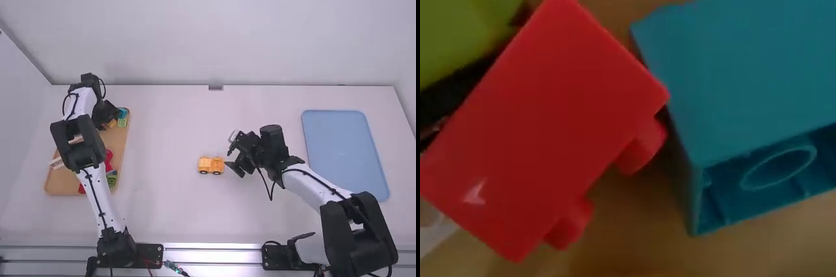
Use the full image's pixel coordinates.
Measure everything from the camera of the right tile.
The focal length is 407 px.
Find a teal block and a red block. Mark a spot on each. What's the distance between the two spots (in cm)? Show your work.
Teal block: pixel (767, 68), depth ≈ 5.8 cm
Red block: pixel (545, 125), depth ≈ 5.2 cm
Difference in the image plane ≈ 3.3 cm
Depth difference = 5.8 - 5.2 = 0.6 cm
Distance = √(difference in the image plane² + depth difference²) = √(3.3² + 0.6²) = 3.4 cm
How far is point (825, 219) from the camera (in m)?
0.090
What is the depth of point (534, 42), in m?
0.049
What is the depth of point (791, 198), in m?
0.079
